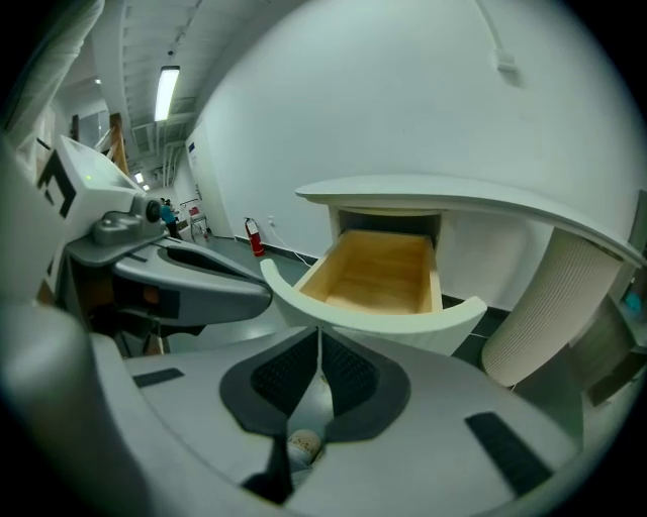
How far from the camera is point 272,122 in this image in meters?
0.921

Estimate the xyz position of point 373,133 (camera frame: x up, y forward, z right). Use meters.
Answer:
(0.601, 0.624, 0.257)

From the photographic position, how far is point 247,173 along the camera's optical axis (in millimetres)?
1390

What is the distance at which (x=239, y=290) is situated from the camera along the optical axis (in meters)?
0.094

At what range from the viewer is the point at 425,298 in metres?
0.228

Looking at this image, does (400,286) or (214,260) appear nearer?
(214,260)

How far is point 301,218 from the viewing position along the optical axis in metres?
1.231

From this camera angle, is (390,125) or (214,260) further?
(390,125)

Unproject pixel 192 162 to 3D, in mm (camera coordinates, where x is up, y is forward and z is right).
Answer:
(1817, 2190, -2548)

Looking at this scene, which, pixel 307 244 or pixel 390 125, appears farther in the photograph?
pixel 307 244

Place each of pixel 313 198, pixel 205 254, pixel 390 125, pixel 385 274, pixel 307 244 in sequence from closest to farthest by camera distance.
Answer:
1. pixel 205 254
2. pixel 313 198
3. pixel 385 274
4. pixel 390 125
5. pixel 307 244

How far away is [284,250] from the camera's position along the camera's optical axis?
160.9 cm

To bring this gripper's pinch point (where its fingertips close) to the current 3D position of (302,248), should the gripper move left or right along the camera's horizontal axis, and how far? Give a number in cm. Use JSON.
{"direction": "left", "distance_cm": 17.2}

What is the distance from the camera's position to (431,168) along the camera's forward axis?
1.809ft

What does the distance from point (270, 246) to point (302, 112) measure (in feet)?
4.524

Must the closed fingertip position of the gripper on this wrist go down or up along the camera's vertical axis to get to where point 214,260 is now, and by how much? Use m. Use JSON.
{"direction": "up", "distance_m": 0.048}

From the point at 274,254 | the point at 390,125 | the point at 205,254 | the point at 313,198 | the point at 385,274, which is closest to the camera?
the point at 205,254

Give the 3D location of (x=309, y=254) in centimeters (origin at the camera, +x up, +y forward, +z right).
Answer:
(-0.8, 139.0, -11.1)

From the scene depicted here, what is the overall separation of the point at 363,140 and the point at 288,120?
583mm

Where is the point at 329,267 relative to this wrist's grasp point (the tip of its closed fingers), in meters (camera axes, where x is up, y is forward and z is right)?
(0.026, 0.214, 0.022)

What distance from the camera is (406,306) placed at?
282mm

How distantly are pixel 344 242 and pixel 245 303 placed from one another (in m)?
0.308

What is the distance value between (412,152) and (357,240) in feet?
1.838

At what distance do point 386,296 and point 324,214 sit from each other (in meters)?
0.855

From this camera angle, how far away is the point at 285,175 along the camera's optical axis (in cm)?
110.2

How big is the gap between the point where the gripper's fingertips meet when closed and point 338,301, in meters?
0.231

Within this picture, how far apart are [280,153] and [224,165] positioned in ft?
3.721
